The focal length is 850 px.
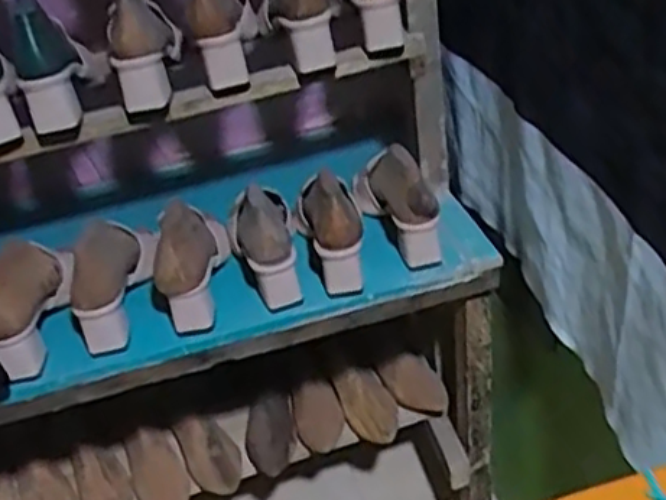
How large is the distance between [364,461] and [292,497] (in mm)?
156

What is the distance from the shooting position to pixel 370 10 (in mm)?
1075

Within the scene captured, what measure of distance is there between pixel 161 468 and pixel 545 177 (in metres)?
0.729

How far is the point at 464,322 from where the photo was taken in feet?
3.807

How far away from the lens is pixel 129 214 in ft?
4.193

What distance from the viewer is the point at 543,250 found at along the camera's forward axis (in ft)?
3.353

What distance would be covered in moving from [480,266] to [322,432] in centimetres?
43.3

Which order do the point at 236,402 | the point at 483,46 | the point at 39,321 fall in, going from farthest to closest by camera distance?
the point at 236,402 > the point at 483,46 > the point at 39,321

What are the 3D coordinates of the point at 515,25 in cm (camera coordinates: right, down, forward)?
(21.8, -26.9, 100.8)

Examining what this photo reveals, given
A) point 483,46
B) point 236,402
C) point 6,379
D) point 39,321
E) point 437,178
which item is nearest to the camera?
point 6,379

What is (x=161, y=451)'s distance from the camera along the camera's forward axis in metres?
1.305

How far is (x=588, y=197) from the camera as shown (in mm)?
853

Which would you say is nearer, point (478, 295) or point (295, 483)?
point (478, 295)

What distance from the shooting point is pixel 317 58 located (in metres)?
1.055

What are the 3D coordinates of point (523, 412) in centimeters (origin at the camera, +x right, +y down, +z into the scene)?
(28.7, 24.5, 126.9)

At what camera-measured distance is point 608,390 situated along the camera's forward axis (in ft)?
2.864

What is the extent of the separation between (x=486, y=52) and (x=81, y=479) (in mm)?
823

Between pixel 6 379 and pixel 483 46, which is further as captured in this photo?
pixel 483 46

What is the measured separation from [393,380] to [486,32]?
595 millimetres

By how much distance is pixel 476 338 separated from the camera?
118.0 cm

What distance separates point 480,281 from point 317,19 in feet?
1.294

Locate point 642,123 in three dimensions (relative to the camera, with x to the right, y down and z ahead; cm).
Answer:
(26.5, -10.8, 71.8)
